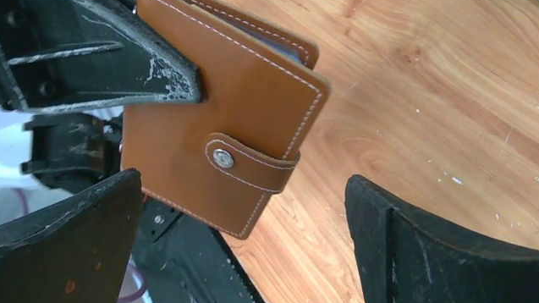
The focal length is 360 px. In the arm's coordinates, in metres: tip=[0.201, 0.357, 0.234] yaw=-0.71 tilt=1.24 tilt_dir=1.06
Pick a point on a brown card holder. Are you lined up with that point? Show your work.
Brown card holder: at (211, 149)
Going straight down, the gripper lands at: (246, 179)
Error right in the picture ≈ -0.010 m
Error up in the picture ≈ 0.012 m
Picture right, in the arm's axes = (cos(yaw), sin(yaw)) = (cos(-0.71), sin(-0.71)) = (0.758, -0.652)
Picture up, in the arm's axes = (-sin(yaw), cos(yaw)) = (0.652, 0.758)
Move = error right × picture right + error up × picture up = -0.010 × (0.758, -0.652) + 0.012 × (0.652, 0.758) = (0.000, 0.016) m
New position = tip + move = (0.201, 0.357) + (0.000, 0.016) = (0.201, 0.373) m
Length of the move = √(0.000² + 0.016²) = 0.016 m
Lined up (within 0.02 m)? 0.016 < 0.02, so yes
